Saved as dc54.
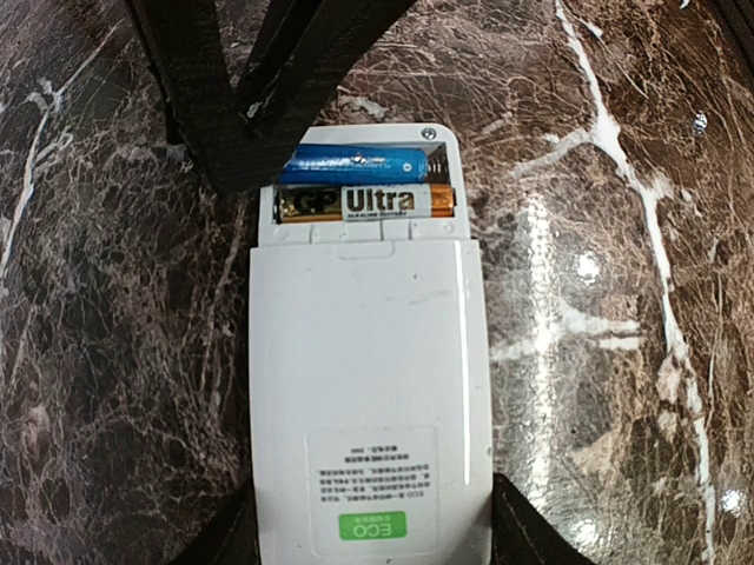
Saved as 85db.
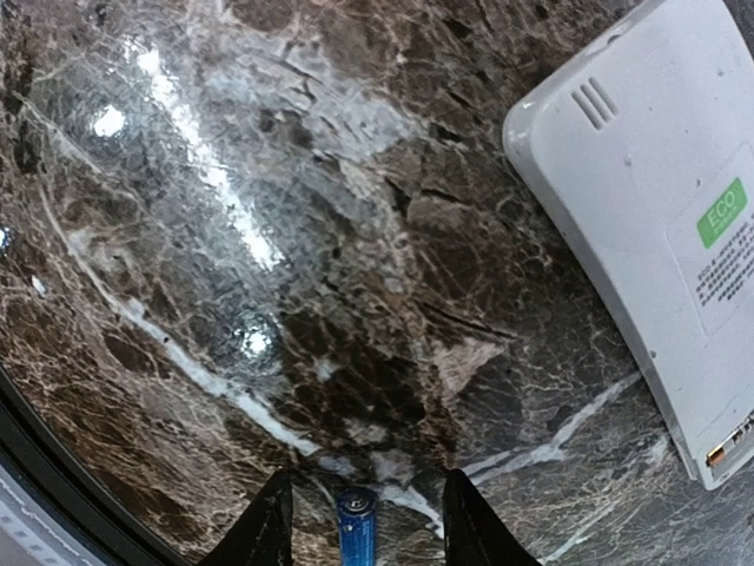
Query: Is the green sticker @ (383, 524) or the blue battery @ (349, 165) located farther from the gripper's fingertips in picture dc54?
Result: The blue battery.
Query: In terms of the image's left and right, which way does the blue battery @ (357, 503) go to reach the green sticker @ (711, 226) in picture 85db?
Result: Right.
